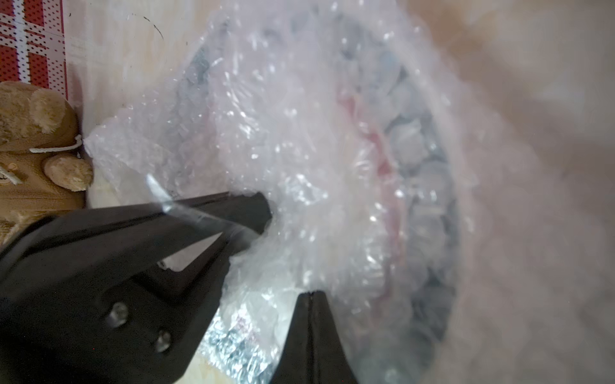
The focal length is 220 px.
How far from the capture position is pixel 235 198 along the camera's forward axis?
10.3cm

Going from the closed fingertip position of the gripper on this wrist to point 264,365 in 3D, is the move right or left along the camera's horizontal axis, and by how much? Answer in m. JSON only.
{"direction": "left", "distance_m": 0.024}

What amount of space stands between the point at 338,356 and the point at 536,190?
75 mm

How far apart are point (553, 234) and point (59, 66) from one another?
737mm

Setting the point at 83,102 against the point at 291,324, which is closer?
the point at 291,324

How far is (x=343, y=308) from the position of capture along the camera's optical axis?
95 millimetres

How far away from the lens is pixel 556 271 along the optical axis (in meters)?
0.062

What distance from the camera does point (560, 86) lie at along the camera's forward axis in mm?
59

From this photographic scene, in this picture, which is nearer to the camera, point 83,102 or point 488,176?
point 488,176

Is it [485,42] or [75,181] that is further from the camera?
[75,181]

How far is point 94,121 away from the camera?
32.5 cm

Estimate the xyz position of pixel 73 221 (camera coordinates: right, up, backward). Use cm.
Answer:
(-8.9, -1.1, -8.1)

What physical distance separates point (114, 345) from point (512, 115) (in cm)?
14.6

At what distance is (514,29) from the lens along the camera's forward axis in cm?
6.4

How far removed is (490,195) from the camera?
69 mm

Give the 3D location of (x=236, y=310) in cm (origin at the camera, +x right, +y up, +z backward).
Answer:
(-4.1, -6.5, -12.4)

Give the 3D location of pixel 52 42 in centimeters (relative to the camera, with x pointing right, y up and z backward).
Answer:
(-50.8, 27.4, -42.8)

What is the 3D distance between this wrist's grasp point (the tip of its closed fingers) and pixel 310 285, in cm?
1.0

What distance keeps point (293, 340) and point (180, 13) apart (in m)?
0.220

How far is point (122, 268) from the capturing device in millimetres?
73

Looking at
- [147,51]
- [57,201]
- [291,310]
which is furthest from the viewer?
[57,201]

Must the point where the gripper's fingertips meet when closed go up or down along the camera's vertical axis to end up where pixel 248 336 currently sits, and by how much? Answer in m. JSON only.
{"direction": "down", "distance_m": 0.028}

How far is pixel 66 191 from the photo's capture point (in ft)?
1.168

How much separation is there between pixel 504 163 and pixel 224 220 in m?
0.105

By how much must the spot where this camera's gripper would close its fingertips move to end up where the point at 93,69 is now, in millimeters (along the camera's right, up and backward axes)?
(-310, 212, -215)

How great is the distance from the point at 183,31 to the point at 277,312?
0.197 metres

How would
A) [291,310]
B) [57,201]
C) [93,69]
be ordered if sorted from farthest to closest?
[57,201], [93,69], [291,310]
